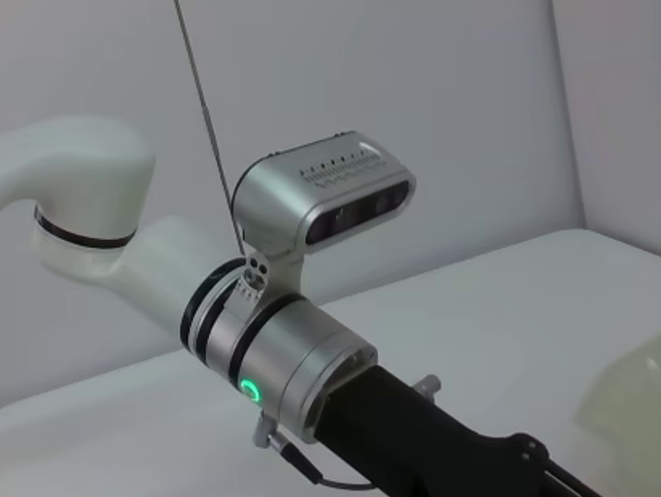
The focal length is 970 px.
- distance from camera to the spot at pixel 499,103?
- 954 millimetres
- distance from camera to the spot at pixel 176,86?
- 858 millimetres
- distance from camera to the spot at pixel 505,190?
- 978 millimetres
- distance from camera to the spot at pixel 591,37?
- 889 millimetres
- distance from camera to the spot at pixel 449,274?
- 940 millimetres
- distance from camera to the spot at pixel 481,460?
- 420 millimetres
